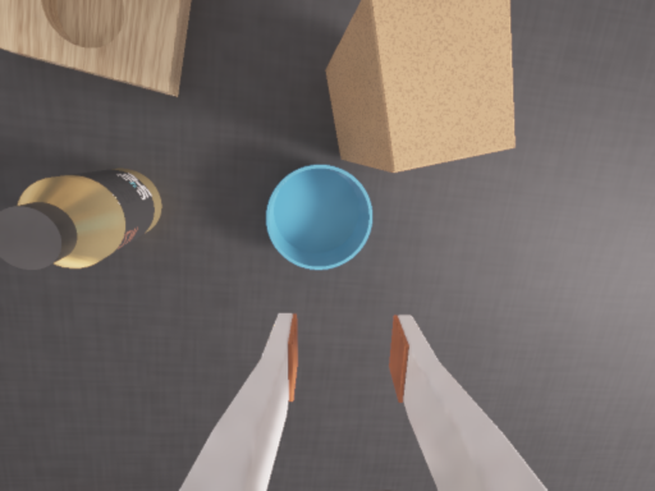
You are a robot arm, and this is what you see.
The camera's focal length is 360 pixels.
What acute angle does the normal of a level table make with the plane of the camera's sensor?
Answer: 73 degrees
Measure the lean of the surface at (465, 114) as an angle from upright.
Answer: 90 degrees
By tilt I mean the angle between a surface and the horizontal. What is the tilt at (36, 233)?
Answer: 0 degrees
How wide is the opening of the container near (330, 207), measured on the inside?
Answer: 2.8 inches
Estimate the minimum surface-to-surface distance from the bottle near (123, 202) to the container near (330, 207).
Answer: 3.1 inches
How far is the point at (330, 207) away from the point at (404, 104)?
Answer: 5.9 inches
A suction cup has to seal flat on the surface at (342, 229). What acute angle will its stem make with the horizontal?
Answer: 90 degrees
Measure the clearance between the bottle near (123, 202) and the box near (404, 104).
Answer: 5.4 inches
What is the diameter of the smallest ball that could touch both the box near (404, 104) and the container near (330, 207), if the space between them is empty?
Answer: 0.3 inches
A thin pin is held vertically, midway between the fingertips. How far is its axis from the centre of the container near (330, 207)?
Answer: 0.9 inches
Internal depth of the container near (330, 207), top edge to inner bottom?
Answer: 1.1 inches
